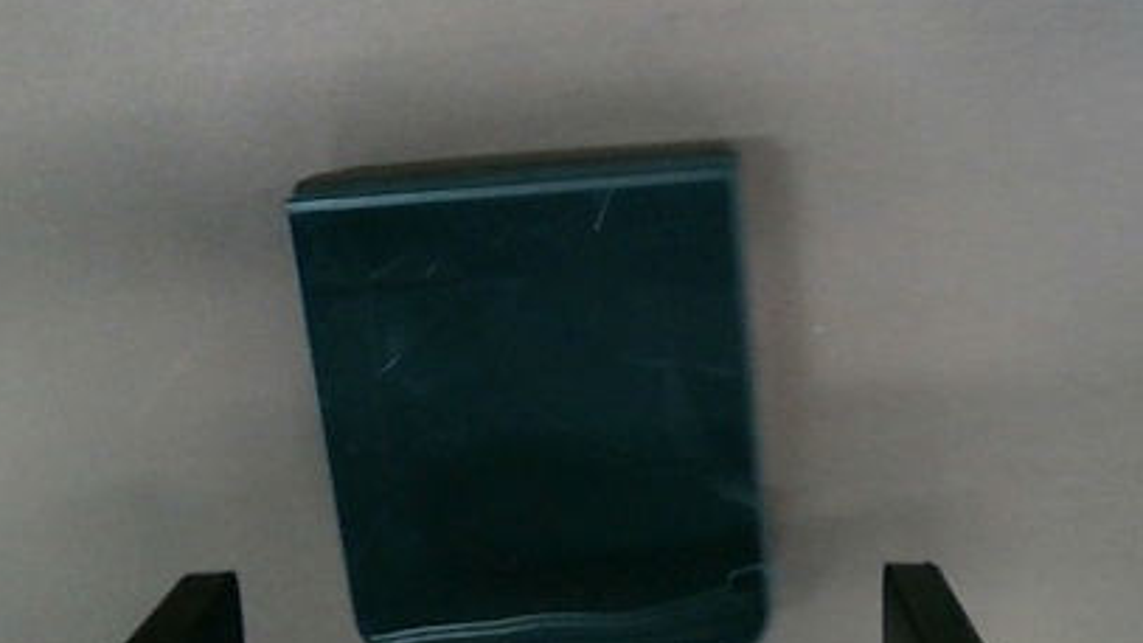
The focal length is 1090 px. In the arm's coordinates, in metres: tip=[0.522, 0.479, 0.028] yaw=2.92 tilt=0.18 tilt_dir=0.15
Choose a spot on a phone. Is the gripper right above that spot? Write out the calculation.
Phone: at (532, 408)
Going straight down, the gripper lands at: (580, 549)
Error right in the picture ≈ -0.007 m
Error up in the picture ≈ 0.024 m
Picture right, in the arm's axes = (cos(yaw), sin(yaw)) = (cos(2.92), sin(2.92)) = (-0.976, 0.220)
Picture up, in the arm's axes = (-sin(yaw), cos(yaw)) = (-0.220, -0.976)
Move = error right × picture right + error up × picture up = -0.007 × (-0.976, 0.220) + 0.024 × (-0.220, -0.976) = (0.002, -0.025) m
Goal = tip + move = (0.522, 0.479) + (0.002, -0.025) = (0.524, 0.454) m
Distance to move = √(0.002² + (-0.025)²) = 0.025 m
Lined up (within 0.02 m)? 0.025 ≥ 0.02, so no
